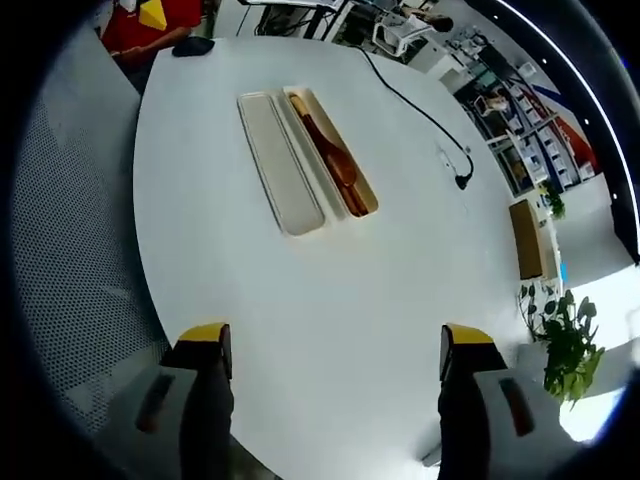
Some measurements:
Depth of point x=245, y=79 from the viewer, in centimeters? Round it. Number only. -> 27
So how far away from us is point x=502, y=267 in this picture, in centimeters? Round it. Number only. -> 44
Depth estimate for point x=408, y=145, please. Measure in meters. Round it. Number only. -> 0.38
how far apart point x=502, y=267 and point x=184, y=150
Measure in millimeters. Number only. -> 727
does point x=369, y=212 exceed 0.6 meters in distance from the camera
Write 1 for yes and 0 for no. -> 0
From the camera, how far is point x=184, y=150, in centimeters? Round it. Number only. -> 20
